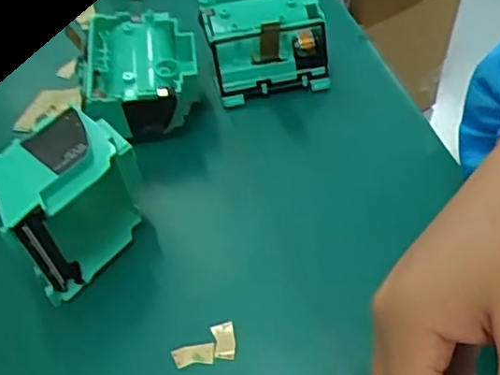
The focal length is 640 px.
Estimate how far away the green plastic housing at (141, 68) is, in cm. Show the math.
Endpoints: (142, 12), (142, 140)
Physical size ≈ 7.7 cm
Size in the image = 140 − 12 = 128 px
Depth = focal length × physical size ÷ size in the image = 640 × 7.7 ÷ 128 = 38.5 cm
